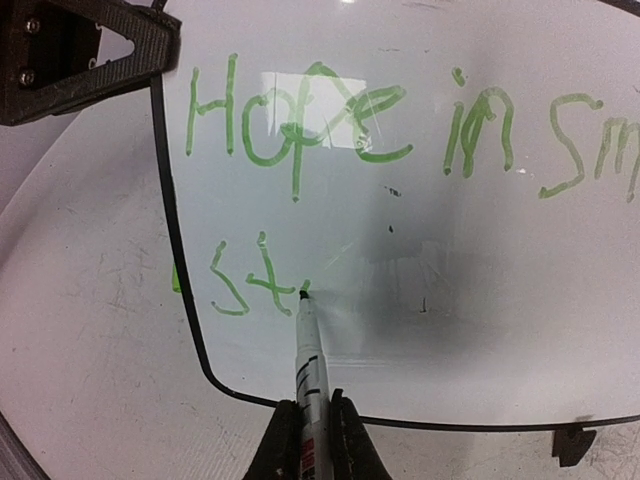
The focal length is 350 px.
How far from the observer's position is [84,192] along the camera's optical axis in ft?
1.19

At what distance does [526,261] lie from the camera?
112mm

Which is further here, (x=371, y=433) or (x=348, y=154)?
(x=371, y=433)

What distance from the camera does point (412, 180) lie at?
111 mm

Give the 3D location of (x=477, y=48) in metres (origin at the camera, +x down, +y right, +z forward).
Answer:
(-0.061, 0.052, 0.088)

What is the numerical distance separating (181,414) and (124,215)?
214 mm

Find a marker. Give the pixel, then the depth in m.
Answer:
(308, 364), 0.104 m

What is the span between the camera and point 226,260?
0.14m

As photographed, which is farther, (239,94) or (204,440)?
(204,440)

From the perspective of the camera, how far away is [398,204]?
0.12 meters

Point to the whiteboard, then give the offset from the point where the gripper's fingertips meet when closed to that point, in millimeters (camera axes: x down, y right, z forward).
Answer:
[470, 330], offset (-14, 64, 36)

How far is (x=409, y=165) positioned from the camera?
11.0 cm

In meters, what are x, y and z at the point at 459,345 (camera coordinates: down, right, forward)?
(0.044, 0.063, 0.134)

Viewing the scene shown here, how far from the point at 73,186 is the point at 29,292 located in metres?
0.15

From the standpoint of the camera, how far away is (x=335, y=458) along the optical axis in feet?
0.23

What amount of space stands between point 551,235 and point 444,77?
0.225 ft

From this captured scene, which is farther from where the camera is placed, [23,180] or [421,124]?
[23,180]

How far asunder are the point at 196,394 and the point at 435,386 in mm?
164

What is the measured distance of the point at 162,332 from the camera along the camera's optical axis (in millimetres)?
250
